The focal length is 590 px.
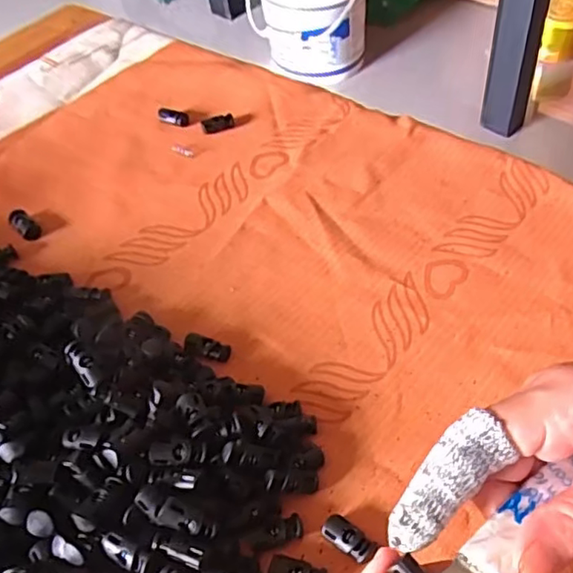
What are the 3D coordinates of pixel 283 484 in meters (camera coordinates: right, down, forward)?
(-0.002, 0.099, 0.285)

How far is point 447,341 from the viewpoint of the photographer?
1.153ft

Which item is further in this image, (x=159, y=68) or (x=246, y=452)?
(x=159, y=68)

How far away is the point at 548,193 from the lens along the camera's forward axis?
1.408ft

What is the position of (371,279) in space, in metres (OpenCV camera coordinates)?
(0.058, -0.004, 0.394)

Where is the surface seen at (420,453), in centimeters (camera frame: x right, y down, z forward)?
(7.2, 8.9, 30.0)

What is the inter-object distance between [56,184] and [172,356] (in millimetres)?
212

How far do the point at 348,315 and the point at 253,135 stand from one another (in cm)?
21.2

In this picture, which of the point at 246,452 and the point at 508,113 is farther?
the point at 508,113

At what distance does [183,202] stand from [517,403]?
33.5 cm

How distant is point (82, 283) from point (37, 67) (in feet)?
0.911

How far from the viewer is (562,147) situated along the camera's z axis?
162.1cm

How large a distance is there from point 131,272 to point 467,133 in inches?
70.32

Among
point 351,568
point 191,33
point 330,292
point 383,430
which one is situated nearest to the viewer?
point 351,568

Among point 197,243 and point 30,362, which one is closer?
point 30,362

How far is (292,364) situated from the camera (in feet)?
1.166

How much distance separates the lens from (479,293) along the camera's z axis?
1.227ft

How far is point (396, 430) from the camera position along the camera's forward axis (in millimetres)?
313

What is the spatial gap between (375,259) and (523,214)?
11.7cm

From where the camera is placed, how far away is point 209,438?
297 millimetres

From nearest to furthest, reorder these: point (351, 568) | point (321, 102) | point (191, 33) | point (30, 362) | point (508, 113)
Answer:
point (351, 568) → point (30, 362) → point (321, 102) → point (508, 113) → point (191, 33)

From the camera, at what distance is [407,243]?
416 millimetres

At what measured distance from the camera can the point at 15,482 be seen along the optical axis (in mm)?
284
